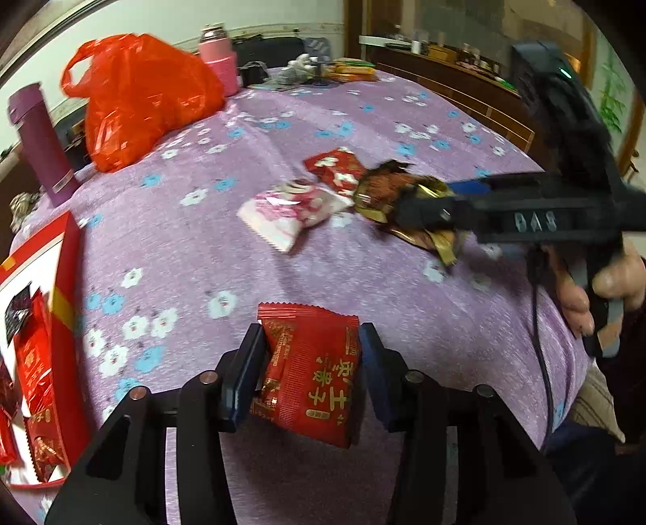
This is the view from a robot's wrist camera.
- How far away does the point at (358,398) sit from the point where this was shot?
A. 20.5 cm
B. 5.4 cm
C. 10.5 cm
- C. 10.5 cm
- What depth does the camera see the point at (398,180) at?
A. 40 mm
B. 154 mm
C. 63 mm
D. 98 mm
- B. 154 mm
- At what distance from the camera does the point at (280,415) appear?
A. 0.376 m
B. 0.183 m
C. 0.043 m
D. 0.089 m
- D. 0.089 m
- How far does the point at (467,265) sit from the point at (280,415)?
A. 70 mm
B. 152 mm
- B. 152 mm
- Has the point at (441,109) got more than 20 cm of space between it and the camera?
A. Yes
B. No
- A. Yes
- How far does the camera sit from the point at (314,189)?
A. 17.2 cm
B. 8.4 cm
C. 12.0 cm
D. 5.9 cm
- A. 17.2 cm
